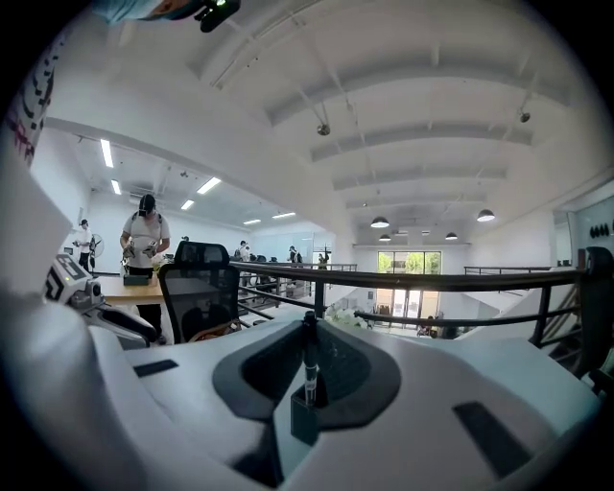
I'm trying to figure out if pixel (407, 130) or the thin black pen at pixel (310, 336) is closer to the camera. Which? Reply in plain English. Looking at pixel (407, 130) and the thin black pen at pixel (310, 336), what sits nearer the lens is the thin black pen at pixel (310, 336).
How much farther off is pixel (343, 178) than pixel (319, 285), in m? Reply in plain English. The depth of pixel (343, 178) exceeds that of pixel (319, 285) by 3.48 m.
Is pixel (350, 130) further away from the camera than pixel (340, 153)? No
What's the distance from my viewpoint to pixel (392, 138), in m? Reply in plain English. The depth of pixel (392, 138) is 2.43 m.
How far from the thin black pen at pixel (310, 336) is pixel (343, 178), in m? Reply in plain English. The vector from pixel (343, 178) to the thin black pen at pixel (310, 336) has a length of 4.95 m.
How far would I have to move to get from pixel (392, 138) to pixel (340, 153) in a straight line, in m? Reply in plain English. The vector from pixel (392, 138) to pixel (340, 153) has a length of 1.25 m.
